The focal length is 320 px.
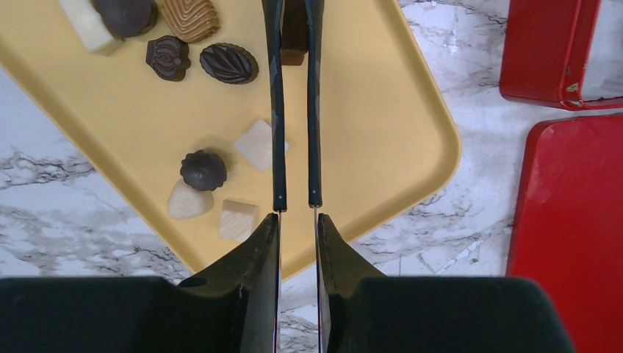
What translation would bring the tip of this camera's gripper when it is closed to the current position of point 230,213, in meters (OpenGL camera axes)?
(-0.052, -0.005, -0.077)

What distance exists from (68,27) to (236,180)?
0.455ft

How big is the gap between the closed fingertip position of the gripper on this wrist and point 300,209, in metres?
0.096

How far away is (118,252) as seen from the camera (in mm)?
248

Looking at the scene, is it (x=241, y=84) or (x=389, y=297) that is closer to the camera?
(x=389, y=297)

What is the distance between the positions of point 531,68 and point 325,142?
13.7 cm

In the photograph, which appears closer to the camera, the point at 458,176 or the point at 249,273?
the point at 249,273

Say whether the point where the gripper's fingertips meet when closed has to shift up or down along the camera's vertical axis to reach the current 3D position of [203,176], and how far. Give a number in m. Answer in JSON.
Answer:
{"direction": "up", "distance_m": 0.021}

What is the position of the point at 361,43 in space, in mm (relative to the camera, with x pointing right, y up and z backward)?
(31, 90, -209)

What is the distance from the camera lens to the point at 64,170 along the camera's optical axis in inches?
8.82

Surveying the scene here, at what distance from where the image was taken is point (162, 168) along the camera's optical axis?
0.226 meters

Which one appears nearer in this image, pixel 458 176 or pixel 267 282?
pixel 267 282

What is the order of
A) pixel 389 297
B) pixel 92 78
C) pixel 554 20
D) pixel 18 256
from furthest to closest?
pixel 18 256
pixel 92 78
pixel 554 20
pixel 389 297

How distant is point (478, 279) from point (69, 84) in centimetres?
25.5

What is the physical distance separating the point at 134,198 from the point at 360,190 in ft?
0.538

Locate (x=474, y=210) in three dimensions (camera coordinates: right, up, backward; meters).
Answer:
(0.131, -0.025, -0.259)

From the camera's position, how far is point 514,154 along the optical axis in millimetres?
245

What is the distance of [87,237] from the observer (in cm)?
24.2

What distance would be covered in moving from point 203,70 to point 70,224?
0.157 meters

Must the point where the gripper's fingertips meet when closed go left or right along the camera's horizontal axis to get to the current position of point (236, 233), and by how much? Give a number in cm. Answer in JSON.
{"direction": "left", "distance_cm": 4.9}

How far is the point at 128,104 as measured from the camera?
210mm

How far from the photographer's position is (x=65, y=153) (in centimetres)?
22.0

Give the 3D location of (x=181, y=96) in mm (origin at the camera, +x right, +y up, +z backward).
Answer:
(-89, 56, -212)

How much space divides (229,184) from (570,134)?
0.854 ft

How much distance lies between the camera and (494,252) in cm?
27.4

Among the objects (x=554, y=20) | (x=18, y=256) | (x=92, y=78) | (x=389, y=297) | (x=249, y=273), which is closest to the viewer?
(x=389, y=297)

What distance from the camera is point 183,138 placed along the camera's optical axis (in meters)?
0.221
